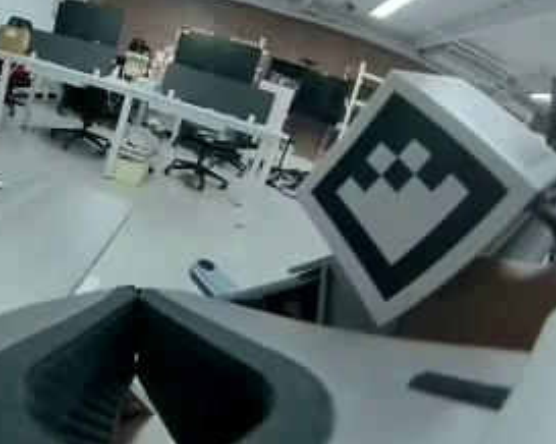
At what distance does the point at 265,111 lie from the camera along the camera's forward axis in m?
2.130

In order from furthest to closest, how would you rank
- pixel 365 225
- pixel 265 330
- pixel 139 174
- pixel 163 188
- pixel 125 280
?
1. pixel 163 188
2. pixel 139 174
3. pixel 125 280
4. pixel 365 225
5. pixel 265 330

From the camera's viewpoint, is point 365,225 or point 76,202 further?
point 76,202

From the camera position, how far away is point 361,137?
0.401 feet

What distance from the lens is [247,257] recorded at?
2032 mm

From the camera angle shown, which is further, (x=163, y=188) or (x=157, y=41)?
(x=157, y=41)

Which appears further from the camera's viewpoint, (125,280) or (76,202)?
(125,280)

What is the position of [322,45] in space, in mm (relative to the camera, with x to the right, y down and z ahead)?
(873, -2614, 4557)

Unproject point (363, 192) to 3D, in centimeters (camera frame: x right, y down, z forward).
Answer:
(3.1, -1.0, 12.2)

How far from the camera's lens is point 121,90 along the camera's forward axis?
1.825 meters

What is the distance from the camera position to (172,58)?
194.0cm

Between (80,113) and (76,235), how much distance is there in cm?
286.8

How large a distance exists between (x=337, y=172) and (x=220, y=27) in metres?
4.895

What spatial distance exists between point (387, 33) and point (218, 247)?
4.706 meters

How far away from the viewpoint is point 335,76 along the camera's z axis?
4.727 m

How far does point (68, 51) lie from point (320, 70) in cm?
390.5

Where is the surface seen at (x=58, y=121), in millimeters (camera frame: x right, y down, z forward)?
(-2494, -1120, 2813)

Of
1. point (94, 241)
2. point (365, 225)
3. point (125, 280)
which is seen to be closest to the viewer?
point (365, 225)

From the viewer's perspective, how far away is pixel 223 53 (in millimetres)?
1963

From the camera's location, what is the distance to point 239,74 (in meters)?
2.029

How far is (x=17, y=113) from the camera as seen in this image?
2.399m

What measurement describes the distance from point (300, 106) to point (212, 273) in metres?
4.717

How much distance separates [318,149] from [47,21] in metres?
4.663
